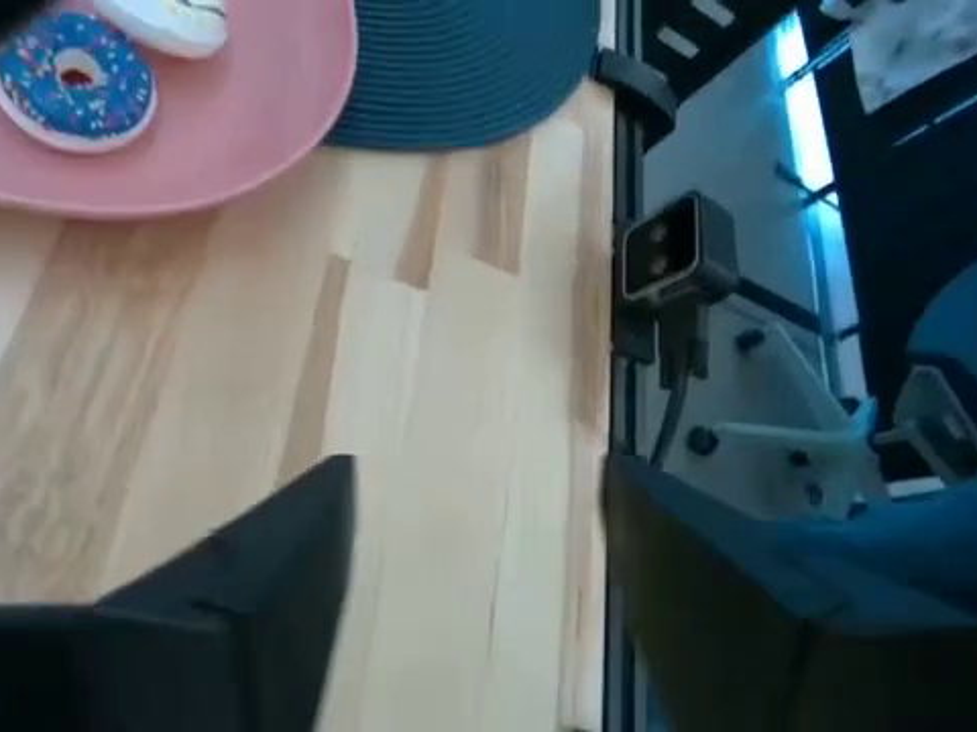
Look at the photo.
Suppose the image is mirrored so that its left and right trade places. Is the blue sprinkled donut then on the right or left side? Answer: right
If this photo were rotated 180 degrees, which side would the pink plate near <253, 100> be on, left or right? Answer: right
